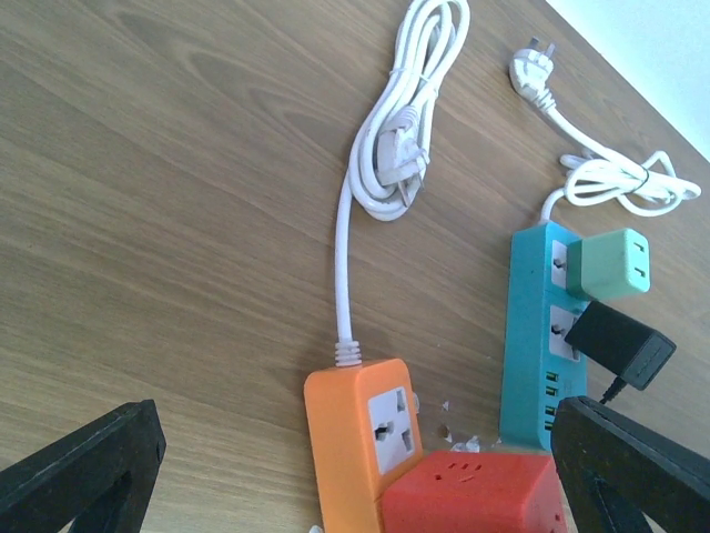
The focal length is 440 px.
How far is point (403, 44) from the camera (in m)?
0.29
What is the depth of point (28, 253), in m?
0.18
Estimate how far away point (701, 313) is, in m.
0.47
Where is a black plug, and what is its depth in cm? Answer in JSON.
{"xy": [629, 349], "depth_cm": 25.3}
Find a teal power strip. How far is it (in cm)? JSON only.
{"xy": [544, 371], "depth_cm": 27.9}
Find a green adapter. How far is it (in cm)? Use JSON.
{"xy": [610, 263], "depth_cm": 28.3}
